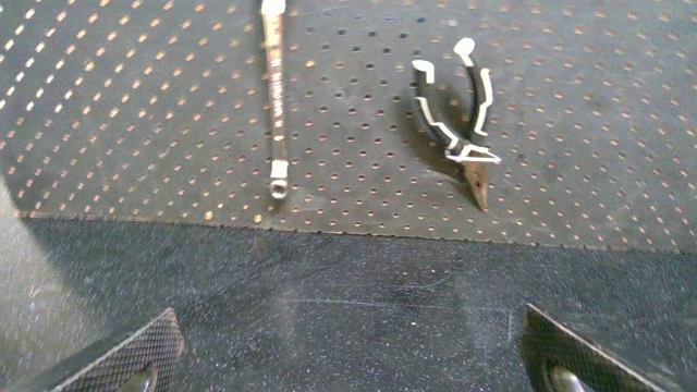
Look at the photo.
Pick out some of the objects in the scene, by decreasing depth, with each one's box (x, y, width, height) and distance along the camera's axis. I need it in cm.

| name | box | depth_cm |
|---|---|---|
| black perforated mat | [0, 0, 697, 250] | 33.0 |
| metal wrench | [261, 0, 28, 199] | 32.2 |
| black pliers | [413, 38, 88, 173] | 31.3 |

